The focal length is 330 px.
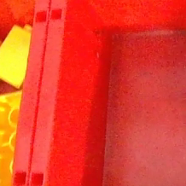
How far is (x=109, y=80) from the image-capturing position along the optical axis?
253 millimetres

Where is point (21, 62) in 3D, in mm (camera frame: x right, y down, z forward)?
(-48, -21, 248)

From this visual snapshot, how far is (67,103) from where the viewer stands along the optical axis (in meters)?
0.19

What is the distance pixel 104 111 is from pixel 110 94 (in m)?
0.01

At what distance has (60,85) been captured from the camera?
183mm

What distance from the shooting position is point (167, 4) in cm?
21.1

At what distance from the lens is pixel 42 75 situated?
187mm

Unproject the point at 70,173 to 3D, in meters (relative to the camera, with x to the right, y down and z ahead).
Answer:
(-0.012, 0.045, 0.191)

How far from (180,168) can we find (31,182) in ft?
0.33

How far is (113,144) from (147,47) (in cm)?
7.7

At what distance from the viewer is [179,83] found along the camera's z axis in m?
0.23

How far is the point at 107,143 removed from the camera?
0.24 meters

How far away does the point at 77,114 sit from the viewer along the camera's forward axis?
0.20 meters

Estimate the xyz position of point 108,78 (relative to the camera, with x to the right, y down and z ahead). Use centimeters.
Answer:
(1.2, -1.1, 25.2)

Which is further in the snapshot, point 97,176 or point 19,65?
point 19,65

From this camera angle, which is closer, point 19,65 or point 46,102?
point 46,102

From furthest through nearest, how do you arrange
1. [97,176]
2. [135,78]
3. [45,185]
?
[135,78], [97,176], [45,185]

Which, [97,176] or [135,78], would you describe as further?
[135,78]

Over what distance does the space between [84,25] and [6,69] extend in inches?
2.76

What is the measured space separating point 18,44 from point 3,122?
0.06 meters

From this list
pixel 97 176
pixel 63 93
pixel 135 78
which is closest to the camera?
pixel 63 93

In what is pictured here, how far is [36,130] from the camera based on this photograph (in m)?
0.18
